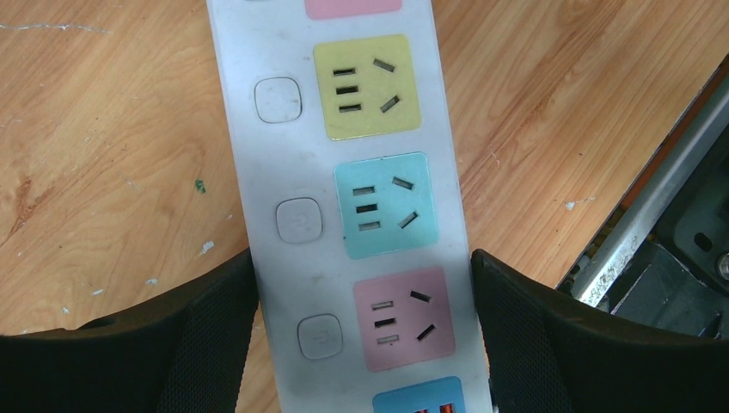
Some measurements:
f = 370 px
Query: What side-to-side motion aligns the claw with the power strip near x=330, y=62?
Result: About 14 millimeters to the left, I think.
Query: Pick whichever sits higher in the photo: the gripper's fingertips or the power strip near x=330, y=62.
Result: In the photo, the power strip near x=330, y=62 appears higher than the gripper's fingertips.
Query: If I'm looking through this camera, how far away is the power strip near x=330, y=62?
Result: The depth is 125 millimeters.
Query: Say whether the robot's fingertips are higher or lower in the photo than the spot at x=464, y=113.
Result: The robot's fingertips are lower in the photo.
